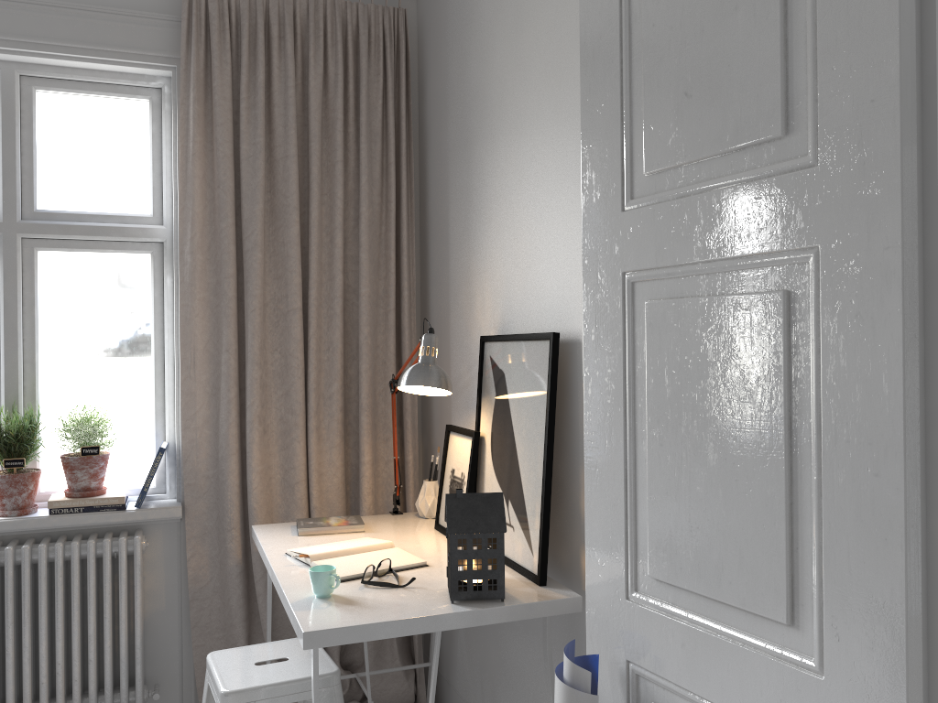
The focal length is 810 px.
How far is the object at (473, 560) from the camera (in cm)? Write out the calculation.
Edges: (457, 557), (495, 557)
Actual span ≈ 9.4 cm
Apparent span = 495 − 457 = 38 px
Depth = focal length × actual span ÷ apparent span = 810 × 9.4 ÷ 38 = 200.4 cm
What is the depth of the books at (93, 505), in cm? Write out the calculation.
Edges: (48, 507), (127, 503)
Actual span ≈ 26.7 cm
Apparent span = √((127 − 48)² + (507 − 503)²) = 79 px
Depth = focal length × actual span ÷ apparent span = 810 × 26.7 ÷ 79 = 273.8 cm
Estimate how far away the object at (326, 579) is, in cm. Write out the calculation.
Edges: (324, 564), (324, 598)
Actual span ≈ 8.0 cm
Apparent span = 598 − 564 = 34 px
Depth = focal length × actual span ÷ apparent span = 810 × 8.0 ÷ 34 = 190.6 cm
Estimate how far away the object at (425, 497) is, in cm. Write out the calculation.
Edges: (429, 480), (424, 518)
Actual span ≈ 13.0 cm
Apparent span = √((429 − 424)² + (518 − 480)²) = 38 px
Depth = focal length × actual span ÷ apparent span = 810 × 13.0 ÷ 38 = 277.1 cm
